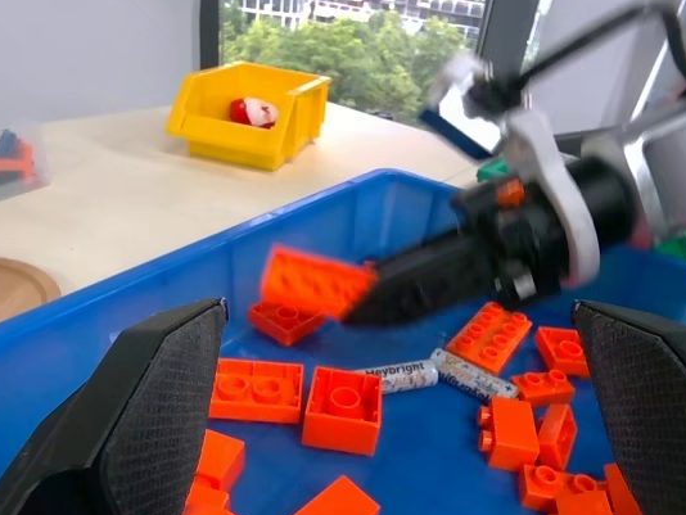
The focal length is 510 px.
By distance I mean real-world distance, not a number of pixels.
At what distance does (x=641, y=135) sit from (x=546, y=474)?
14.8 cm

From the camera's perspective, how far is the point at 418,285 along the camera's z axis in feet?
0.735

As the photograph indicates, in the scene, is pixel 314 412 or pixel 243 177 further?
pixel 243 177

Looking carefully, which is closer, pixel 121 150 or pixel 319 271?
pixel 319 271

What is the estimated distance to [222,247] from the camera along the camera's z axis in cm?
24.4

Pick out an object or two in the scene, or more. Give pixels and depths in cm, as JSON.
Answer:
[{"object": "batteries", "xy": [468, 375], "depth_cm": 25.1}]

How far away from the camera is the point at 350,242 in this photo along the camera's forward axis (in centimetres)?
35.1

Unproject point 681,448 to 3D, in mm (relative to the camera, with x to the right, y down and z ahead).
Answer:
(46, 26, 66)

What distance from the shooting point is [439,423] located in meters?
0.233

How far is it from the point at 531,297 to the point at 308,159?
41.0 cm

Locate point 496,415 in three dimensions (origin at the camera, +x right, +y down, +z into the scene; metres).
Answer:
(0.069, 0.071, 0.221)

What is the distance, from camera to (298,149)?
603mm

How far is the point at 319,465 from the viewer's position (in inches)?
8.07

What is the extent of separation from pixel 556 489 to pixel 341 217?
203mm

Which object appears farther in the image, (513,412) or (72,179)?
(72,179)

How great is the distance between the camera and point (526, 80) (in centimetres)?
21.2

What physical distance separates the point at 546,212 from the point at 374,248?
18.5 cm

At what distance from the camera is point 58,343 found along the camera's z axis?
0.186 meters
